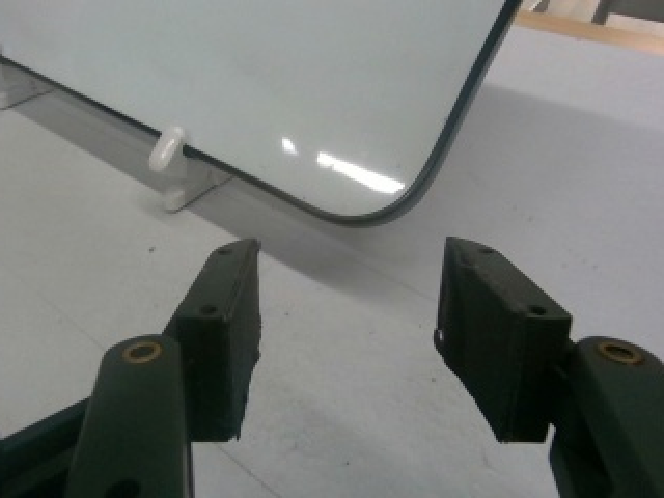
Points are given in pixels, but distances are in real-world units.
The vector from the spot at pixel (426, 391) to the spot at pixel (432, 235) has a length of 0.077 metres.
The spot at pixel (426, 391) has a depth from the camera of 0.157 metres.
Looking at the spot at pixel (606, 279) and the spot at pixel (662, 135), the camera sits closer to the spot at pixel (606, 279).
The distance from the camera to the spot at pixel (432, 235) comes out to 0.209 metres.
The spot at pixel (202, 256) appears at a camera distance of 0.199 metres.
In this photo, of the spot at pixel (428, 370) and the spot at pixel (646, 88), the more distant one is the spot at pixel (646, 88).
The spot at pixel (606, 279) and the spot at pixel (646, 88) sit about 0.186 metres from each other.
